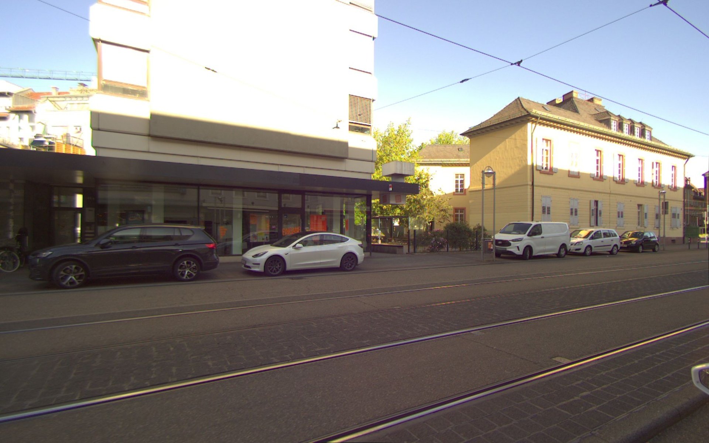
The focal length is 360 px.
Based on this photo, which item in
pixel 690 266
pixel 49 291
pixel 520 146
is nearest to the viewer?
pixel 49 291

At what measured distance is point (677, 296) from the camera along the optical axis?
7.40m

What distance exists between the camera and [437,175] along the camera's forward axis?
142ft

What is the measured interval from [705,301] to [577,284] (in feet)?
7.39

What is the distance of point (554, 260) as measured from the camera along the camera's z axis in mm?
16858

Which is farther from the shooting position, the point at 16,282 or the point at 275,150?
the point at 275,150

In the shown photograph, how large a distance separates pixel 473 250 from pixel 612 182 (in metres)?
18.9

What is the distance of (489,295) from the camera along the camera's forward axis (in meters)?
7.39

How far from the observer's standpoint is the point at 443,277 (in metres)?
10.2

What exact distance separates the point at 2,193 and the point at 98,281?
7.74m

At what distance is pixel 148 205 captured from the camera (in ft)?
46.7

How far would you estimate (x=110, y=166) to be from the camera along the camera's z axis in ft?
38.9

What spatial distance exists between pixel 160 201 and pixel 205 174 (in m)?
2.72

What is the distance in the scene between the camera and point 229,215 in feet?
53.0

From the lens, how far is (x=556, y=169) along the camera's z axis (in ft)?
89.6

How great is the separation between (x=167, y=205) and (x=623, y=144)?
3648 cm

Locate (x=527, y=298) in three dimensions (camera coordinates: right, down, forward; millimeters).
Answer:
(3289, 1373, 7037)

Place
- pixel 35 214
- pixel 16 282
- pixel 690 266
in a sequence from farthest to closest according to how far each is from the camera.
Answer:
pixel 35 214 → pixel 690 266 → pixel 16 282

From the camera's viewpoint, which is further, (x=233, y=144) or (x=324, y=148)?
(x=324, y=148)

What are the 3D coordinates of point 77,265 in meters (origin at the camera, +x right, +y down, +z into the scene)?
(-7.37, 1.06, 9.58)

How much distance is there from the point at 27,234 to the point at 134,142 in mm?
6177

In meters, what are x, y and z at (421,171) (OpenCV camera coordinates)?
(7.72, -6.09, 43.65)

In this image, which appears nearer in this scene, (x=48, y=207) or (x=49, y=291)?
(x=49, y=291)
